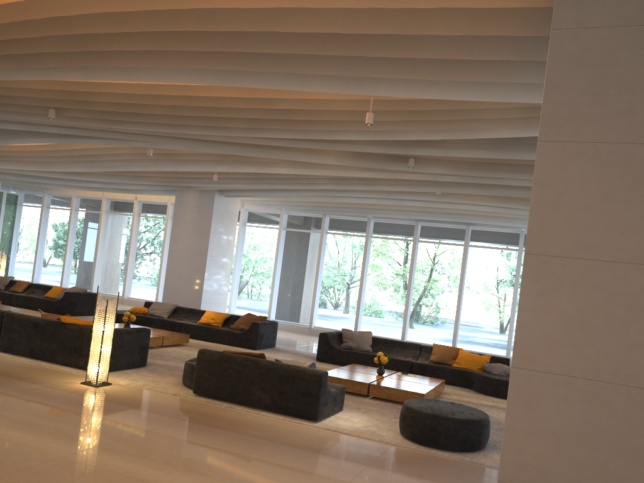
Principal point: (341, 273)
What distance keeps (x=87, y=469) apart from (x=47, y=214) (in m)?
18.7

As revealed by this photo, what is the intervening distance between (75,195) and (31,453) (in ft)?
56.7

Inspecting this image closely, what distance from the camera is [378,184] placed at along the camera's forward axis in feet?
35.6

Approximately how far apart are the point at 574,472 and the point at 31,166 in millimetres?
15211

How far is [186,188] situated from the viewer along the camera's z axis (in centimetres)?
1446

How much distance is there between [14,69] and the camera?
661 centimetres

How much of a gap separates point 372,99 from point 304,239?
10126 mm

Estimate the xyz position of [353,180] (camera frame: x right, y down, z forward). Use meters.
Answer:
(0.23, -1.85, 11.06)

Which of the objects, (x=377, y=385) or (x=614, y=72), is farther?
(x=377, y=385)

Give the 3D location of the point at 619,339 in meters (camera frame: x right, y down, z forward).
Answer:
(1.43, 0.34, 2.87)

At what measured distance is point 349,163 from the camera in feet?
29.7

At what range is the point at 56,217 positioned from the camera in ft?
66.0

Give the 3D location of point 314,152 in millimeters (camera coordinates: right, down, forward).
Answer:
(-423, -1932, 8892)

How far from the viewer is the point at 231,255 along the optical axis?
15.7m

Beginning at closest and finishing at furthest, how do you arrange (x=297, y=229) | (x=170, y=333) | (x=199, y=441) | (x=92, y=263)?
(x=199, y=441) < (x=170, y=333) < (x=297, y=229) < (x=92, y=263)

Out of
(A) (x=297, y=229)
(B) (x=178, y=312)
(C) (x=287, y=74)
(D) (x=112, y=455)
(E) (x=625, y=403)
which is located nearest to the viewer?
(E) (x=625, y=403)

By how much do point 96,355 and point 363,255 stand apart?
32.1ft

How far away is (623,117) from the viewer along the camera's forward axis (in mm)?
2927

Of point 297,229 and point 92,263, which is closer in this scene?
point 297,229

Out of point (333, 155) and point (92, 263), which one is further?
point (92, 263)

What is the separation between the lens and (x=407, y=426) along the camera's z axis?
5931mm

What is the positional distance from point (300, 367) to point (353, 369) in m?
2.81

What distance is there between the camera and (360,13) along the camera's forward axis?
15.8 feet
